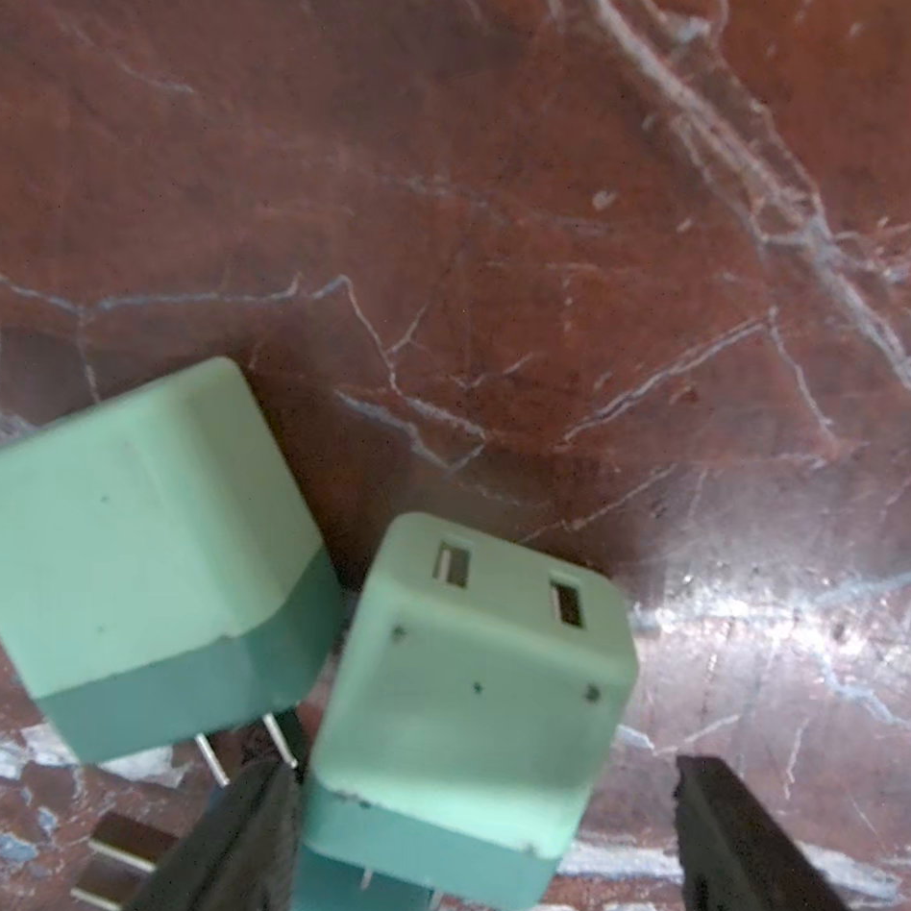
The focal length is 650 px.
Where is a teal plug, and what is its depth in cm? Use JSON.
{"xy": [131, 536], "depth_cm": 8.3}
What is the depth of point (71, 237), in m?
0.098
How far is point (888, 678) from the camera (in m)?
0.113
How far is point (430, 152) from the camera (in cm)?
9.1
